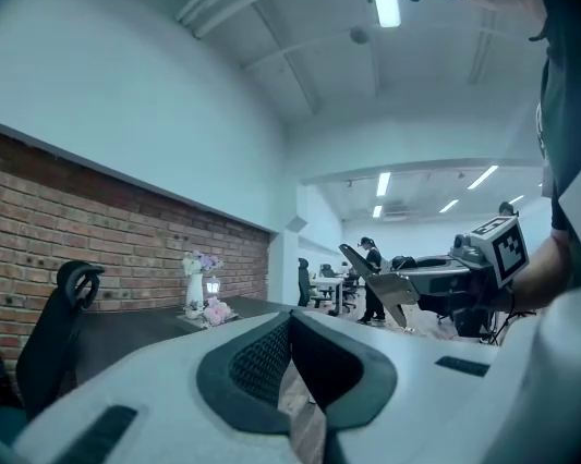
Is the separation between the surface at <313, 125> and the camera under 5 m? Yes.
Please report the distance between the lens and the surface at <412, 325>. 2.20 m.
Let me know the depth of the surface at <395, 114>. 1.61 m.
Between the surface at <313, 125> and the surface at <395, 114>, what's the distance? 1.09 m.
